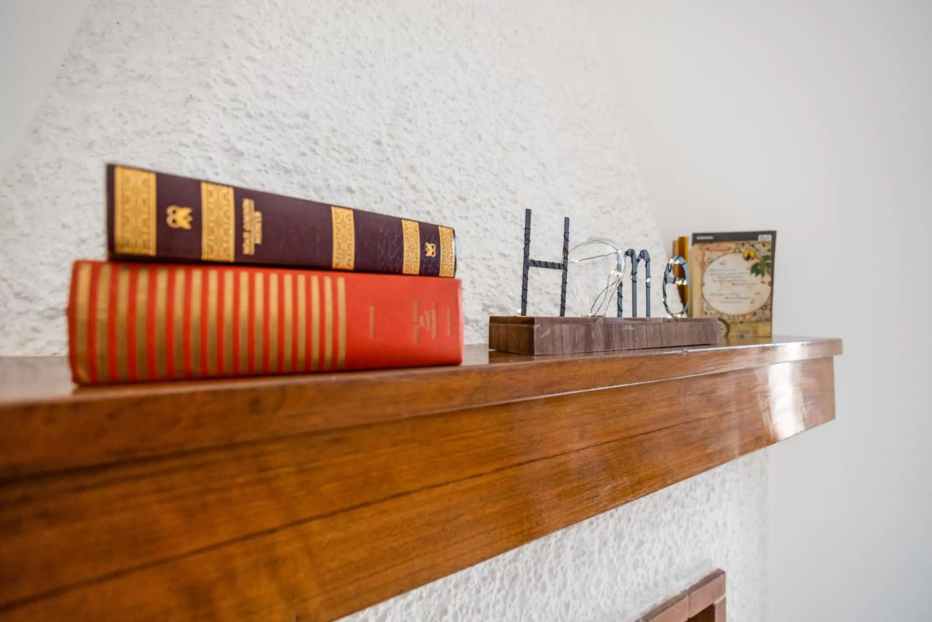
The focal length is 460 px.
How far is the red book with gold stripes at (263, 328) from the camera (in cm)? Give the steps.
Edge pixels: (67, 321), (462, 321)
True size ~ 27.3 cm
Size in pixels = 462 - 67 = 395 px
Distance from the camera = focal length * true size / size in pixels = 460 * 27.3 / 395 = 31.8 cm
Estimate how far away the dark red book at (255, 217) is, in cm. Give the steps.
Edge pixels: (105, 212), (453, 228)
True size ~ 25.1 cm
Size in pixels = sqrt((453 - 105)**2 + (228 - 212)**2) = 348 px
Distance from the camera = focal length * true size / size in pixels = 460 * 25.1 / 348 = 33.2 cm
